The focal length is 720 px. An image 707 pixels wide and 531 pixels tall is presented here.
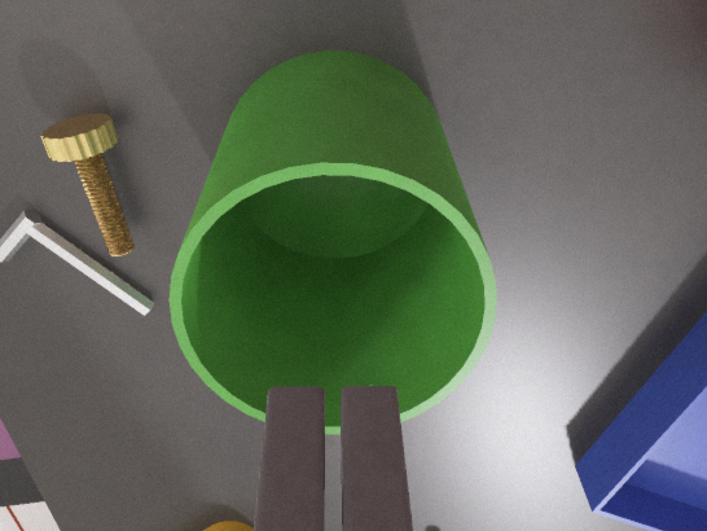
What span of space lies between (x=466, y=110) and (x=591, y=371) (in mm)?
137

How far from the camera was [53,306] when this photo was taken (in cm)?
29.7

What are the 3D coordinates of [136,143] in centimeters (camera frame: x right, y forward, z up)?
(-7.9, 26.1, 4.5)

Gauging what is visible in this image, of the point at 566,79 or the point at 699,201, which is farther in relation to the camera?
the point at 699,201

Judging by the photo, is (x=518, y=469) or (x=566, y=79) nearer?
(x=566, y=79)

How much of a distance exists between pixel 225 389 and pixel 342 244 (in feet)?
0.330

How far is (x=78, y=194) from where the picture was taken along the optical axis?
0.891 ft

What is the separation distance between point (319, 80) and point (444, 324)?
82 mm

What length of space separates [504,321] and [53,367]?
19.8 cm

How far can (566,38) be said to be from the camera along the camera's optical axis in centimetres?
24.6

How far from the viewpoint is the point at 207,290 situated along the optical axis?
209mm

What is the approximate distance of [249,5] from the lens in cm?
23.8

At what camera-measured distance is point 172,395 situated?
0.323 metres

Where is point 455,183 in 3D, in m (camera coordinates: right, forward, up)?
(0.027, 0.189, 0.022)

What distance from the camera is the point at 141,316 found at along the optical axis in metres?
0.300

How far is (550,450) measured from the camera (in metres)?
0.345
